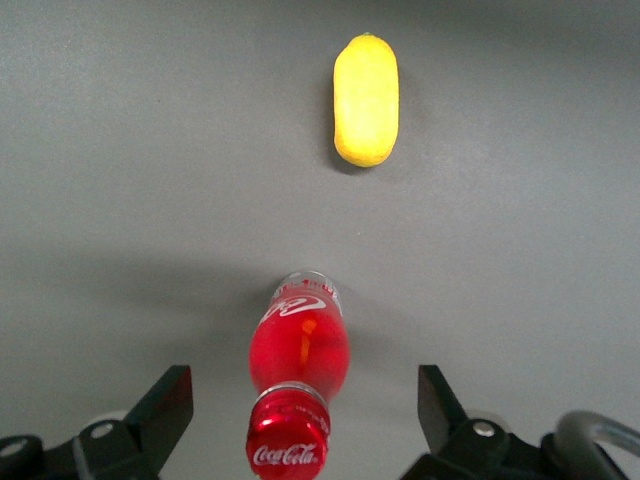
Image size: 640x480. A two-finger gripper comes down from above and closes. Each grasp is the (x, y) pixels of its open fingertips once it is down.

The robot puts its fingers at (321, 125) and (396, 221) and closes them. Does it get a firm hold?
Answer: No

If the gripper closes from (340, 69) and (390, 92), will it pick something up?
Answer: No

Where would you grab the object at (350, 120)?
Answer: [[316, 104], [405, 105]]

